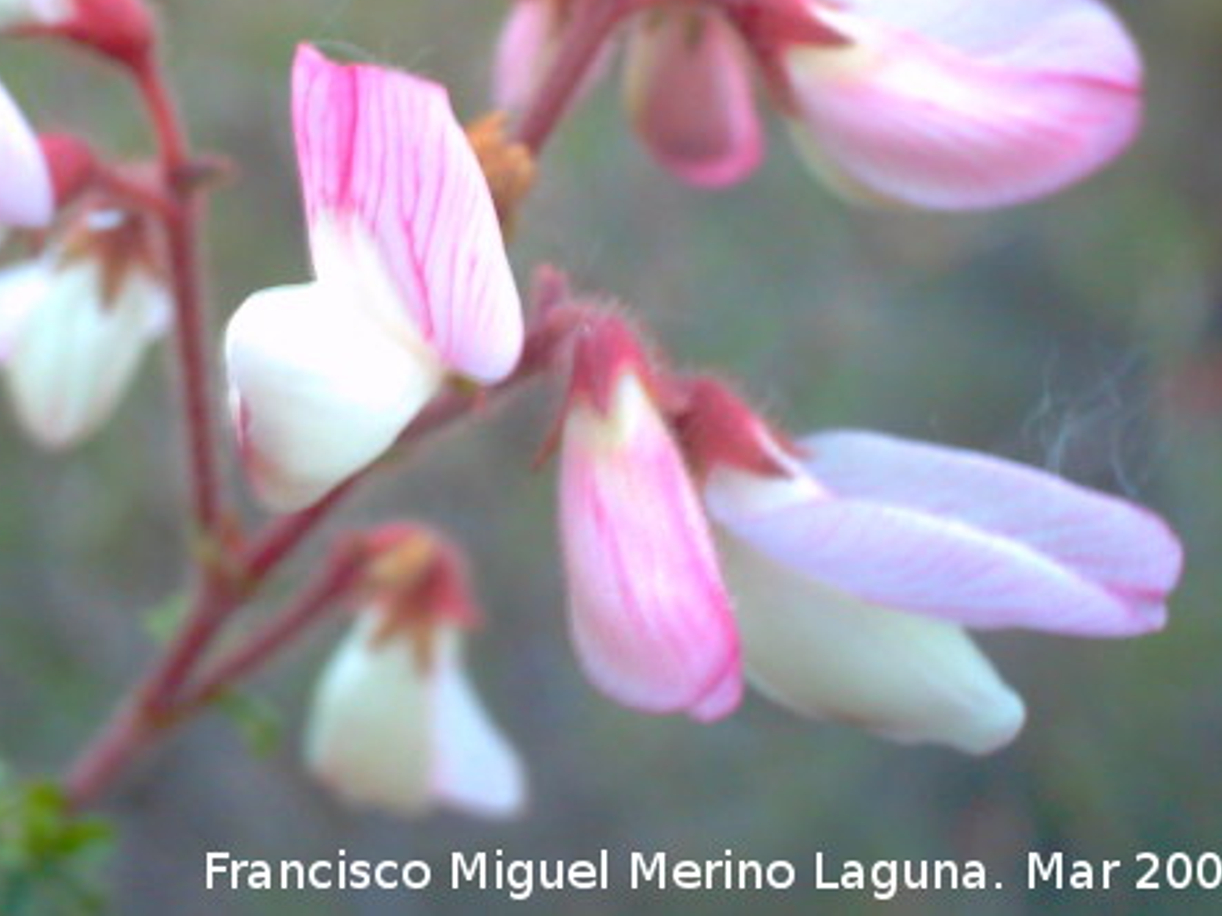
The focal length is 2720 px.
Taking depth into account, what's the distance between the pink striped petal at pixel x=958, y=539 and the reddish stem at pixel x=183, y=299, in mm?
approx. 32 mm
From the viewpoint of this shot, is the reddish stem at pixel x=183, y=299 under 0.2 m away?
yes
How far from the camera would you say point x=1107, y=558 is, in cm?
approx. 8.1 cm
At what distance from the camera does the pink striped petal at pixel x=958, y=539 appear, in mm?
approx. 78 mm
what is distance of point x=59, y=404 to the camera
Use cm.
approx. 10.3 cm
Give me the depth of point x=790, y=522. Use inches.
approx. 3.2 in
